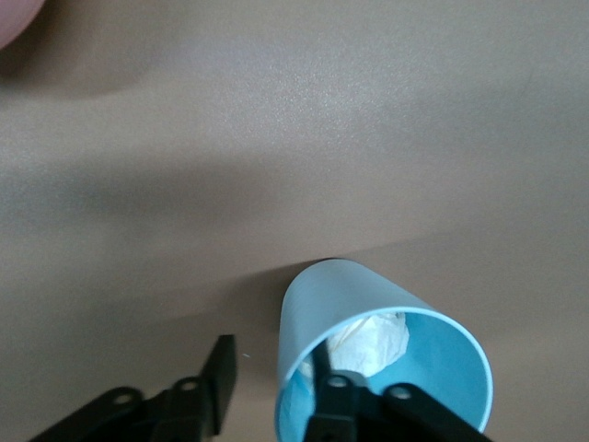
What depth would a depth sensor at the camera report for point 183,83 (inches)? 6.5 in
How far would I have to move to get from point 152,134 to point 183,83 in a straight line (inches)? 1.1 in
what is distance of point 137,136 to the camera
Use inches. 6.6 in
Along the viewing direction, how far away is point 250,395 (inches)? 8.1 in
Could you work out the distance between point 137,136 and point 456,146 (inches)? 6.4 in
